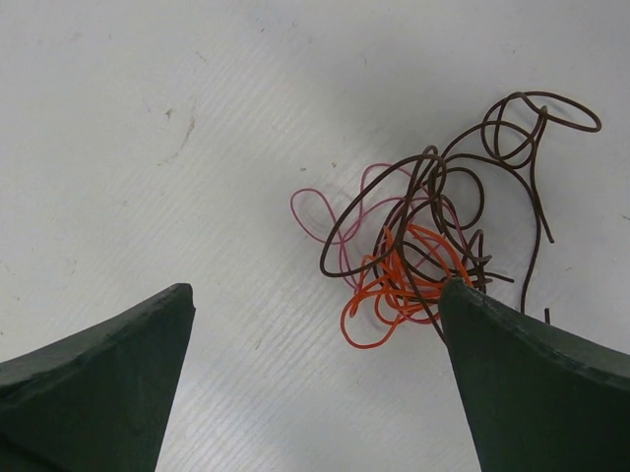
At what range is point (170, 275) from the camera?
0.25m

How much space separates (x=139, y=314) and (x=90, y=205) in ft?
0.60

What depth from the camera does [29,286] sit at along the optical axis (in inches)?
10.95

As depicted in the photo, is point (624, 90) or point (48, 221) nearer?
point (624, 90)

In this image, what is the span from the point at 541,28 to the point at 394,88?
7.2 cm

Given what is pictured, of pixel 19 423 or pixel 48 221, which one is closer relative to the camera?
pixel 19 423

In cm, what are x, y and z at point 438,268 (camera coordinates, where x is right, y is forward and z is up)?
(6.3, 21.5, -1.7)

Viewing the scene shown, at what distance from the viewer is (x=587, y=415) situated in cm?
6.8

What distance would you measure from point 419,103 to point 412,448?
0.18 m

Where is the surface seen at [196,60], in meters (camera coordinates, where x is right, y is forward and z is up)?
(-0.066, 0.239, 0.098)

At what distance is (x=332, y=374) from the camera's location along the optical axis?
23.4cm

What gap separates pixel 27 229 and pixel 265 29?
197 mm

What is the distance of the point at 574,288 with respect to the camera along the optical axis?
0.20m

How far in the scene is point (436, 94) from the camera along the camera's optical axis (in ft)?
0.69

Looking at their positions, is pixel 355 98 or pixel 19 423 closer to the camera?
pixel 19 423

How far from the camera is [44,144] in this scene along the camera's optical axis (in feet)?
0.87

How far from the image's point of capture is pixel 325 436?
9.37 inches

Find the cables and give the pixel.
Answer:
(414, 247)
